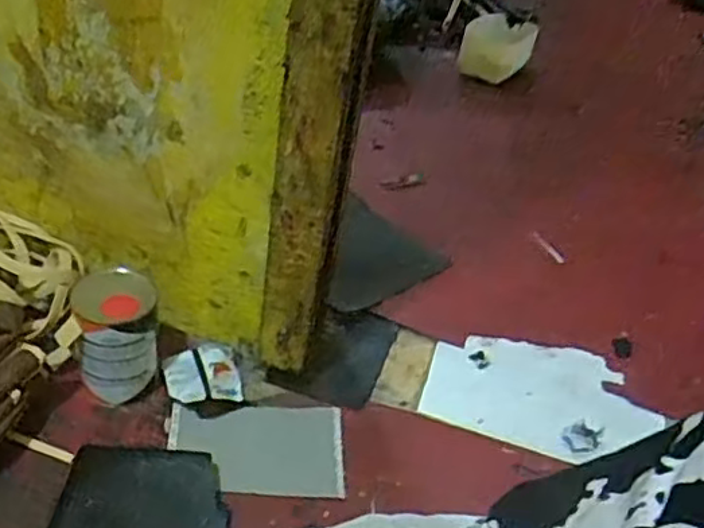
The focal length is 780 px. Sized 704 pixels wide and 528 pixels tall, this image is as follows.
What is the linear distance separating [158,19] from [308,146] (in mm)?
212

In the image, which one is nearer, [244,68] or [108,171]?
[244,68]

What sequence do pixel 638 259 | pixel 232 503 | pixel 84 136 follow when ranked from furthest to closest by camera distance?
pixel 638 259 > pixel 84 136 > pixel 232 503

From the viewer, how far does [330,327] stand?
1118 millimetres

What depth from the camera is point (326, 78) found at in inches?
29.63

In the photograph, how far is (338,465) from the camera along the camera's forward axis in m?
0.933

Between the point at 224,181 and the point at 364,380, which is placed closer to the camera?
the point at 224,181

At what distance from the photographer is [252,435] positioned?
94.4 centimetres

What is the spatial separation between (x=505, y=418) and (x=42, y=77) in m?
0.730

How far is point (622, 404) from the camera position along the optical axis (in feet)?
3.590

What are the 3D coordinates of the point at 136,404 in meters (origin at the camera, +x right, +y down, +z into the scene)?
(-0.272, 0.178, 0.958)

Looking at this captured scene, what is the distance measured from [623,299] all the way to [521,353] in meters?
0.306

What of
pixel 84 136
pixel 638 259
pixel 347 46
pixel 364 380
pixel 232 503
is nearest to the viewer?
pixel 347 46

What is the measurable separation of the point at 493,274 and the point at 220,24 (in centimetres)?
66.8

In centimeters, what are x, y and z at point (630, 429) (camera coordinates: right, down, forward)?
(35.9, 21.5, 104.9)

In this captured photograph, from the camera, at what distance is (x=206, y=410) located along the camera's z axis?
955 millimetres

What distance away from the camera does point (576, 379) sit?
1.138m

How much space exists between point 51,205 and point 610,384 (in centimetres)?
82.1

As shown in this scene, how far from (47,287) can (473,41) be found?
1338mm

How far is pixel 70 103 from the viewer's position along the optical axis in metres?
0.910

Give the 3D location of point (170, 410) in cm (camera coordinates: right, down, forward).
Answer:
(-22.6, 18.2, 94.6)

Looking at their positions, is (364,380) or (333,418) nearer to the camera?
(333,418)

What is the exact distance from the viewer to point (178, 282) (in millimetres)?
1008
